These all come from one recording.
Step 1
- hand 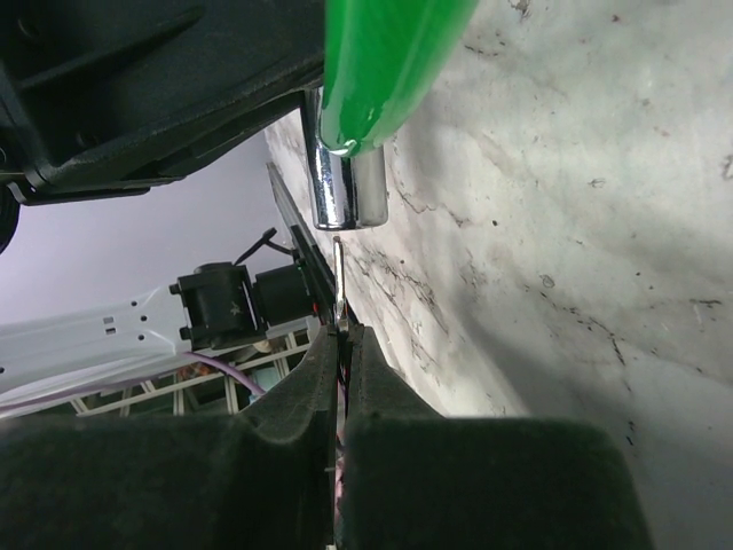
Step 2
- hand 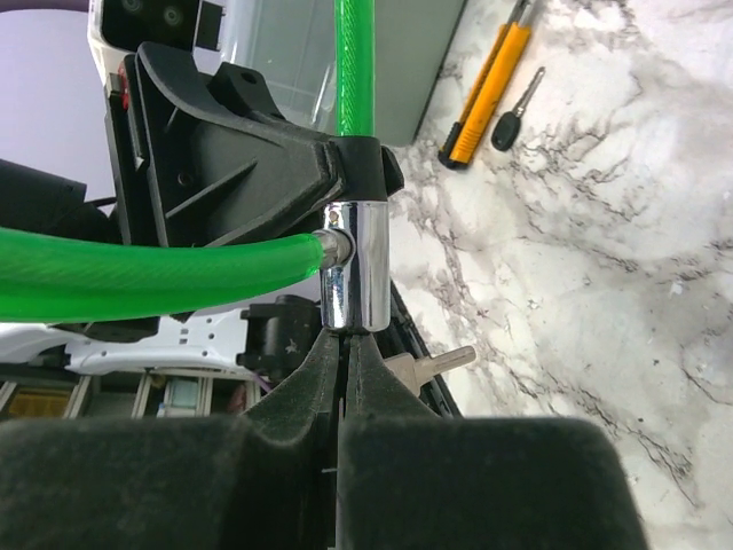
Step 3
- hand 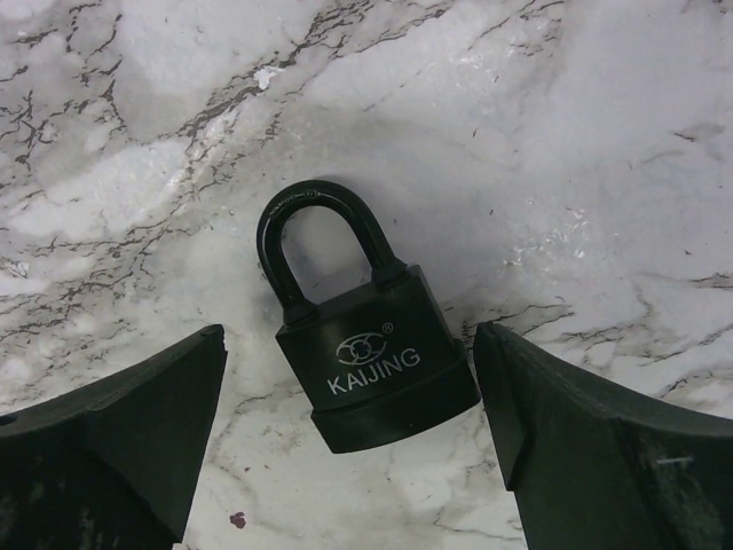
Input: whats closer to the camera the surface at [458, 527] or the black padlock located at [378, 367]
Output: black padlock located at [378, 367]
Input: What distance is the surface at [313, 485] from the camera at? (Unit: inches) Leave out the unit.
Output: 7.6
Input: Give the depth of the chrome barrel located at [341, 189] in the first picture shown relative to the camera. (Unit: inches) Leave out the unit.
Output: 4.7
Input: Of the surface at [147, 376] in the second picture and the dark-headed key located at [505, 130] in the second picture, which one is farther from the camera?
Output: surface at [147, 376] in the second picture
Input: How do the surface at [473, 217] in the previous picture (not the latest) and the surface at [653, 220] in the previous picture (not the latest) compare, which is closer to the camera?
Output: surface at [653, 220] in the previous picture (not the latest)
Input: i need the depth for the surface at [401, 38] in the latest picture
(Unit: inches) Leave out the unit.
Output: 5.4
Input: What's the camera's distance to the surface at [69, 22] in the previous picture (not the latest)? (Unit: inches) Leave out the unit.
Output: 21.1
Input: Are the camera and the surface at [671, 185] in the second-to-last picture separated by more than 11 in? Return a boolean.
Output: false
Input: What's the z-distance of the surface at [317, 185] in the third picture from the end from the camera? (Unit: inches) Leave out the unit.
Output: 4.7
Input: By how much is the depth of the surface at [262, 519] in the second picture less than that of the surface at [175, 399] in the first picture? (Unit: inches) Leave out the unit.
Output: 108.7
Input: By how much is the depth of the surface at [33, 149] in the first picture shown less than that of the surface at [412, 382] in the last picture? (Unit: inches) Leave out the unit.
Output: 1.5
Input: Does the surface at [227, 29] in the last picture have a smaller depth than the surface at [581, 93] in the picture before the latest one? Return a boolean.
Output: true
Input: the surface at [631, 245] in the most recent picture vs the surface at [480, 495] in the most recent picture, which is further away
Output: surface at [480, 495] in the most recent picture
